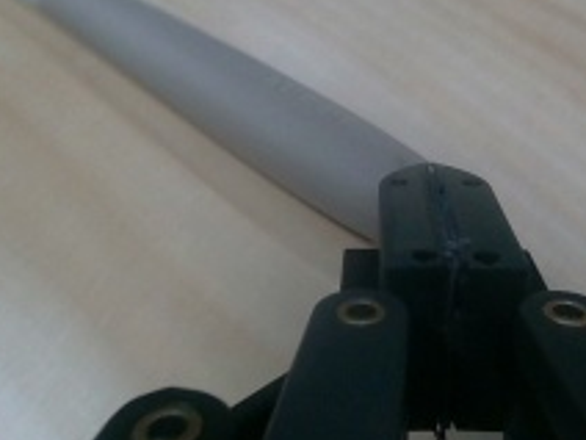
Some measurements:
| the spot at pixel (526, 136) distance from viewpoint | 13 cm |
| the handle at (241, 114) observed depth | 13 cm |
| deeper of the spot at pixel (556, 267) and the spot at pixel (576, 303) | The spot at pixel (556, 267) |
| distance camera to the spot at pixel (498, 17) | 15 cm |
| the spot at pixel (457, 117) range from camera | 14 cm |
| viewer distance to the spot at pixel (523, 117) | 14 cm |
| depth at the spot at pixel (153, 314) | 12 cm |
